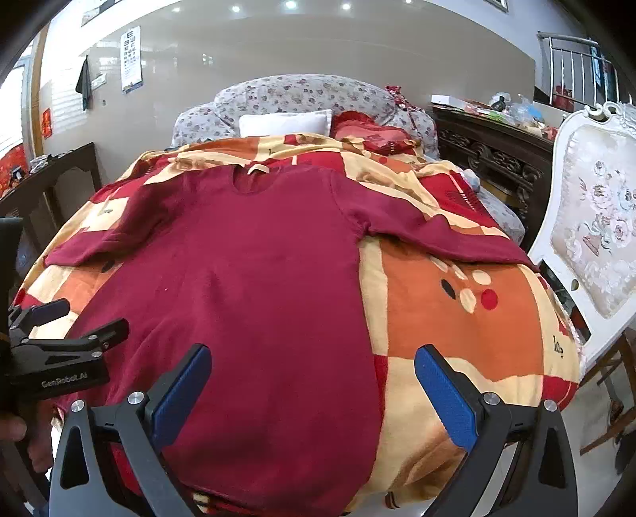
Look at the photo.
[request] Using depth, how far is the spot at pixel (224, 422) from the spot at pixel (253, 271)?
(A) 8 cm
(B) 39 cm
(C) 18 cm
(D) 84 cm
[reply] (C) 18 cm
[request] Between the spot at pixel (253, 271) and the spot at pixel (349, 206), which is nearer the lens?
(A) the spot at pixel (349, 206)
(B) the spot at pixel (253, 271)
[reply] (B) the spot at pixel (253, 271)
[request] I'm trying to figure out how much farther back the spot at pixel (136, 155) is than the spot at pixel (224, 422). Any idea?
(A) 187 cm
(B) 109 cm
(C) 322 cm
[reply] (B) 109 cm
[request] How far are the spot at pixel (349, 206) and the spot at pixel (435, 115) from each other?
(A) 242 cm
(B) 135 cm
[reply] (B) 135 cm
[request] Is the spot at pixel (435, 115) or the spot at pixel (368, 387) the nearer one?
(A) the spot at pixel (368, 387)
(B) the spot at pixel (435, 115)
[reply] (A) the spot at pixel (368, 387)
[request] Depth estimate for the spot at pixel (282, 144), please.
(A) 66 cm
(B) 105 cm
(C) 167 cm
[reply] (A) 66 cm
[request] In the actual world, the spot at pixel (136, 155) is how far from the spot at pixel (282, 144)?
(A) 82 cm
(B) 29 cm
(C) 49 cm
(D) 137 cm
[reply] (D) 137 cm
